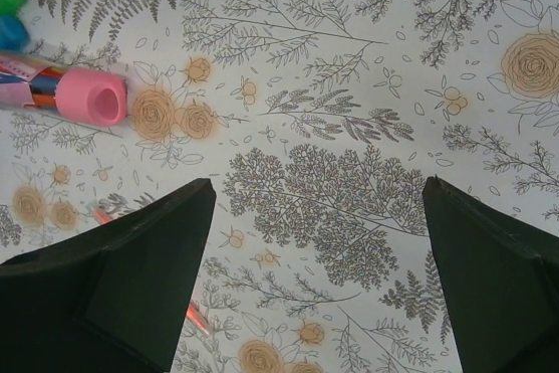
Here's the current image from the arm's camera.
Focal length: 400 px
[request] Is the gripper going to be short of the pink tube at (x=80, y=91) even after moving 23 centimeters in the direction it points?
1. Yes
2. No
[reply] 2.
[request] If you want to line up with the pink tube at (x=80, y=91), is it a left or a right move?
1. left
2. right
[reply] 1.
